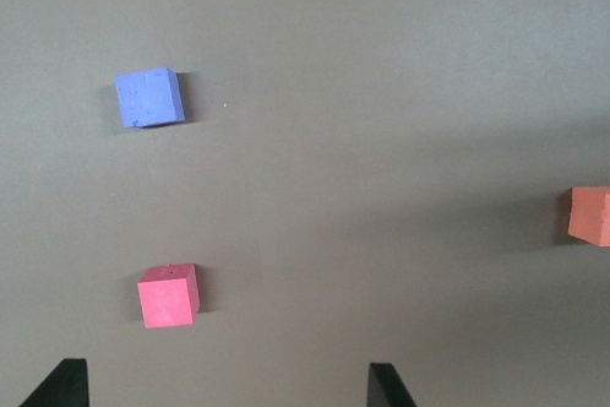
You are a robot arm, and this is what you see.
A hand reaching in from which edge of the photo is less likely to knock the purple-blue cube at x=150, y=98, right or left?
Right
If a banner gradually covered the image from the top down, which of the purple-blue cube at x=150, y=98 or the pinkish-red cube at x=168, y=297 would be hidden first?
The purple-blue cube
For someone standing behind the camera and looking the same way, is the pinkish-red cube at x=168, y=297 to their right or left?
Left
